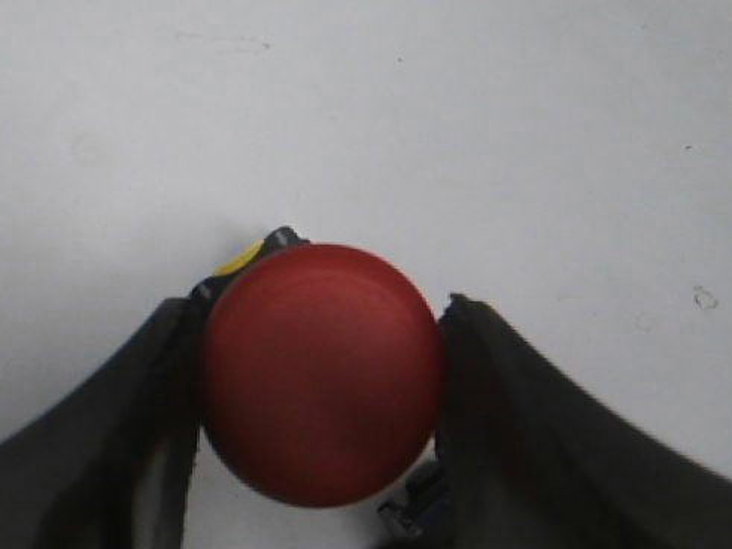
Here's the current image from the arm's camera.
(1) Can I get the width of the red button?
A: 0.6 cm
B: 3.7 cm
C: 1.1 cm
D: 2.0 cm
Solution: B: 3.7 cm
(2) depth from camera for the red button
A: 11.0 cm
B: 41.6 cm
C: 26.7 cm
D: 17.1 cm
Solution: A: 11.0 cm
